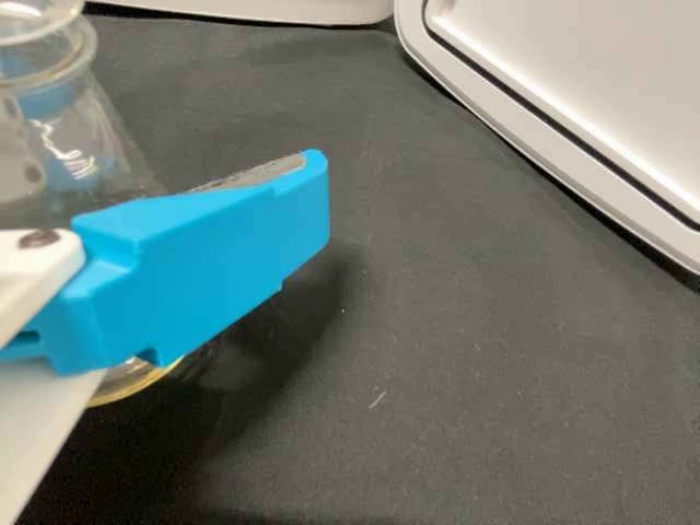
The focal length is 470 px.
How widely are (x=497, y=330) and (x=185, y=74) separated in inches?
8.76

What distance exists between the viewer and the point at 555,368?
0.206 metres

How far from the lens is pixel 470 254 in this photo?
23.7 cm

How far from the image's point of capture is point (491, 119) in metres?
0.298

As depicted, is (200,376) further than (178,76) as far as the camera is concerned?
No

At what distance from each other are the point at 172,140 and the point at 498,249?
17.5cm

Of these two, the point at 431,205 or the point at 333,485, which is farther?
the point at 431,205

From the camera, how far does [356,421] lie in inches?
6.89

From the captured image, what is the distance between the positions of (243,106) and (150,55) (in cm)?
6.7

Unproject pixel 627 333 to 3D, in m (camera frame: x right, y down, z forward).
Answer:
(0.132, 0.033, 0.226)

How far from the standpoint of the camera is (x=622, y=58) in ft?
0.764

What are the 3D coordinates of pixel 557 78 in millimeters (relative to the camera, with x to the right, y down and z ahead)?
(115, -101, 261)

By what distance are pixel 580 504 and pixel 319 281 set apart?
12.9cm

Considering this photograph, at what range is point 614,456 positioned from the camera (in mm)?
187

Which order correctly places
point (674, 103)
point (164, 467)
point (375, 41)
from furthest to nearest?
point (375, 41), point (674, 103), point (164, 467)

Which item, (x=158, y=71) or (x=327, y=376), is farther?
(x=158, y=71)

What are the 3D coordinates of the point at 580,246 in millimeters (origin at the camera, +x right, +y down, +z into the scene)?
(125, -9, 256)

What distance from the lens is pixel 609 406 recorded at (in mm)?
200

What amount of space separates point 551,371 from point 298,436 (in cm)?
11.2

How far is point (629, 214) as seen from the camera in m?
0.254

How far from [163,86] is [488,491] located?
254 mm

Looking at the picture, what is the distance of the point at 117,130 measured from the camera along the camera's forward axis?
239 mm

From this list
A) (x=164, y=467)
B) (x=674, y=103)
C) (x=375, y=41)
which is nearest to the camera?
(x=164, y=467)
